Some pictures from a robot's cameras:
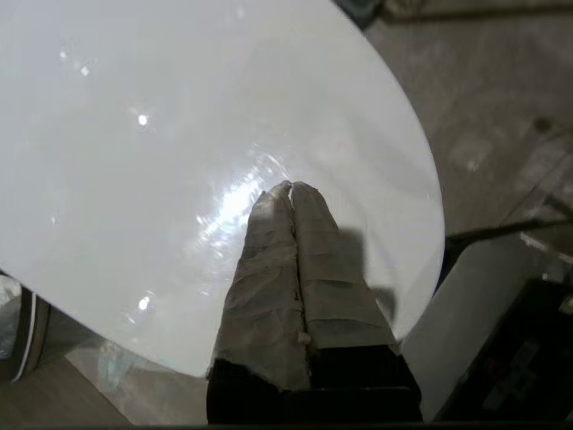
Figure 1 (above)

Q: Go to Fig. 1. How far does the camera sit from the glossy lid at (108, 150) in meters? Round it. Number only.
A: 0.34
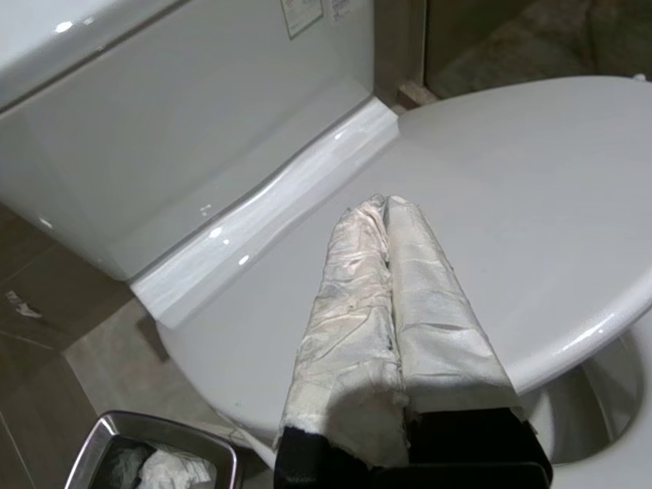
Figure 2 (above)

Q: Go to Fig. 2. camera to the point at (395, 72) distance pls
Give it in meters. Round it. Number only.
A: 1.07
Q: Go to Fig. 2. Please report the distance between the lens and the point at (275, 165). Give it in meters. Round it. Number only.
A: 0.64
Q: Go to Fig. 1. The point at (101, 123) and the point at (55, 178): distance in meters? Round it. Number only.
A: 0.06
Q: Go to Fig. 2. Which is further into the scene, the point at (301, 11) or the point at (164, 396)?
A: point at (164, 396)
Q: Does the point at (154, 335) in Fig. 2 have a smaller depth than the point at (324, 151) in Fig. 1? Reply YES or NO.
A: NO
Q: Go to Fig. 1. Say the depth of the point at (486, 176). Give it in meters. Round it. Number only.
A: 0.78
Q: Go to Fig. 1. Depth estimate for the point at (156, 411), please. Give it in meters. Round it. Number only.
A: 0.76
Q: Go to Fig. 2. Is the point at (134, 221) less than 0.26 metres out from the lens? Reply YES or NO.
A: NO
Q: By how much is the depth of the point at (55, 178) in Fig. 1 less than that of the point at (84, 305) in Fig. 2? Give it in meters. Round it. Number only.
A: 0.65
